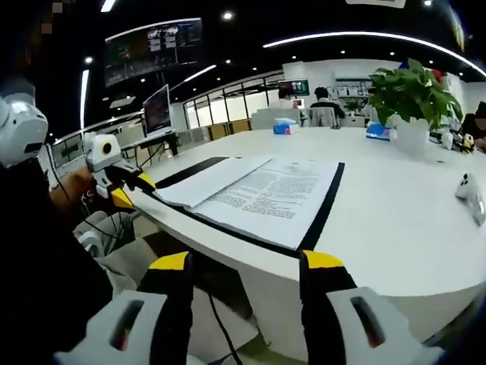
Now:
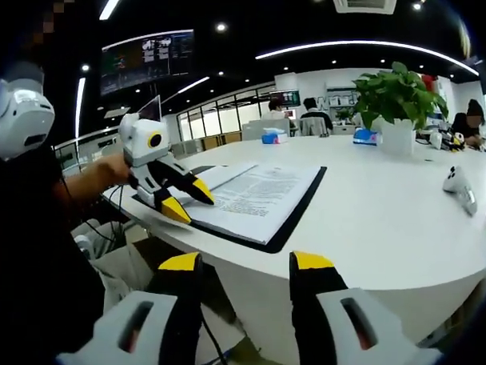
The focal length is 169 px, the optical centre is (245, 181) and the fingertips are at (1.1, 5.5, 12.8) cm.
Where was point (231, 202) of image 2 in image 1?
[253, 201]
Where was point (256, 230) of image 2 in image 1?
[285, 234]
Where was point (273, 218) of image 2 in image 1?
[301, 222]
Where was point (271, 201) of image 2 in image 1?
[295, 201]
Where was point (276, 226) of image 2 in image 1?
[304, 230]
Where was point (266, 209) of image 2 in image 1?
[291, 211]
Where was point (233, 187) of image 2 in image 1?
[251, 184]
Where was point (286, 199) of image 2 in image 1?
[310, 199]
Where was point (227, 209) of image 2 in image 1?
[250, 209]
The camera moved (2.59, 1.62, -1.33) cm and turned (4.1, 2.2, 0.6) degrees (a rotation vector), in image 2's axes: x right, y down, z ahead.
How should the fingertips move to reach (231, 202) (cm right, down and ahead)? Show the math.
Same point in image 1: (253, 201)
Lens distortion: small
Corrected for the turn = (253, 201) rotated by (-4.1, -2.2, -0.6) degrees = (247, 213)
Disparity in x = 247 - 231 = 16 px
Pixels from centre = 247 - 245 = 2 px
Depth = (focal length · move right - pixels from centre · move ahead) / disparity = (169 · 2.59 - 2 · (-1.33)) / 16 = (437.71 - (-2.66)) / 16 = 440.37 / 16 = 27.5 cm
Right of the camera = (x - centre x) · depth / focal length = (231 - 245) · 27.5 / 169 = -2.3 cm
Down from the camera = (y - centre y) · depth / focal length = (202 - 181) · 27.5 / 169 = 3.4 cm
From the fingertips = (right, down, depth) - fingertips = (-2.3, 3.4, 27.5) - (1.1, 5.5, 12.8) = (-3.4, -2.1, 14.7) cm
Between the fingers? no
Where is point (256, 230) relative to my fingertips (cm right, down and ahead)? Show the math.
Same point in image 1: (285, 234)
Lens distortion: small
Corrected for the turn = (285, 234) rotated by (-4.1, -2.2, -0.6) degrees = (280, 247)
Disparity in x = 280 - 256 = 24 px
Pixels from centre = 280 - 245 = 35 px
Depth = (focal length · move right - pixels from centre · move ahead) / disparity = (169 · 2.59 - 35 · (-1.33)) / 24 = (437.71 - (-46.55)) / 24 = 484.26 / 24 = 20.2 cm
Right of the camera = (x - centre x) · depth / focal length = (256 - 245) · 20.2 / 169 = 1.3 cm
Down from the camera = (y - centre y) · depth / focal length = (230 - 181) · 20.2 / 169 = 5.9 cm
From the fingertips = (right, down, depth) - fingertips = (1.3, 5.9, 20.2) - (1.1, 5.5, 12.8) = (0.2, 0.4, 7.4) cm
Between the fingers? no
